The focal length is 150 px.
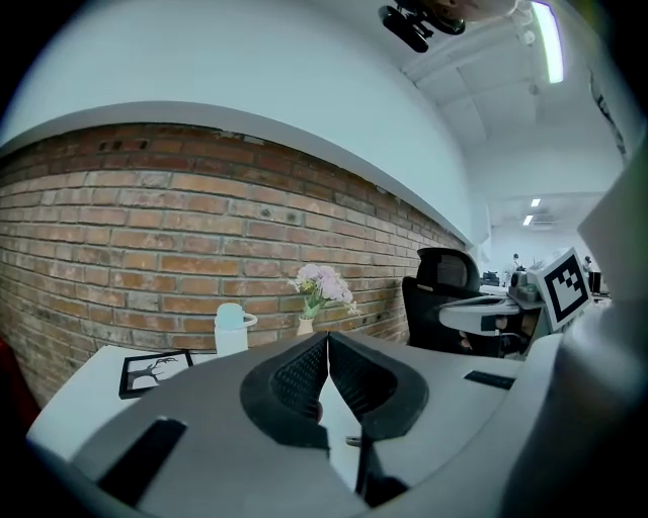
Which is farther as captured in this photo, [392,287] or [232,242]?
[392,287]

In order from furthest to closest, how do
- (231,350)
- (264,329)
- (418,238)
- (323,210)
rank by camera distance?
1. (418,238)
2. (323,210)
3. (264,329)
4. (231,350)

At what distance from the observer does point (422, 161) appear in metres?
0.694

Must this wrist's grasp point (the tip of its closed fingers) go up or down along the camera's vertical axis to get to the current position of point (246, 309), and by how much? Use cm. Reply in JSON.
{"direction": "down", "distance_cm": 10.1}

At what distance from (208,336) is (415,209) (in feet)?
3.987

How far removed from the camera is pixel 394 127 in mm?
554

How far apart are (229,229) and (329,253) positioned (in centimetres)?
34.2

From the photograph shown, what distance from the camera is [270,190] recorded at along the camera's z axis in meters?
0.442

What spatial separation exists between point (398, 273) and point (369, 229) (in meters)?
0.331

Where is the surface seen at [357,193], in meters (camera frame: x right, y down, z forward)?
(0.142, -0.279, 0.628)

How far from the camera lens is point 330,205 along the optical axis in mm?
558

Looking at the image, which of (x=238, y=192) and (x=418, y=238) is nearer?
(x=238, y=192)

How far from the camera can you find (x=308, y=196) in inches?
20.03

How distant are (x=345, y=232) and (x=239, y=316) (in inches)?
18.28

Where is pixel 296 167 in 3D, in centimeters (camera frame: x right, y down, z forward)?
(-10.1, -31.3, 47.9)

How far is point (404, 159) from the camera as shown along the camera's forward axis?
590 millimetres

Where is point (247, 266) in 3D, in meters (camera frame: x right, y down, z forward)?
(-0.226, 0.027, 0.416)

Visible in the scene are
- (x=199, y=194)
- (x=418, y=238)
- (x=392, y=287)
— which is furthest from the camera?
(x=418, y=238)

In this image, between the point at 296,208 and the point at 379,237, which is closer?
the point at 296,208

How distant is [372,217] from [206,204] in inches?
25.17

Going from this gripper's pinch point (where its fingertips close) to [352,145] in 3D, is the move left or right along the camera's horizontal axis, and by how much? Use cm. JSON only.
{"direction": "right", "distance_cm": 8.2}

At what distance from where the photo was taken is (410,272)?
2.869ft

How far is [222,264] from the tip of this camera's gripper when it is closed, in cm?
40.0

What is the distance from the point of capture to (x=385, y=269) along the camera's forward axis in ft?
2.416

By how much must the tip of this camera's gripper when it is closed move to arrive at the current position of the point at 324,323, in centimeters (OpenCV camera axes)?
(-1.1, 19.9, 44.7)

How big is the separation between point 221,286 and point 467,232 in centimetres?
213.7

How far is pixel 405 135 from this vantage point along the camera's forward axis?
60.5 cm
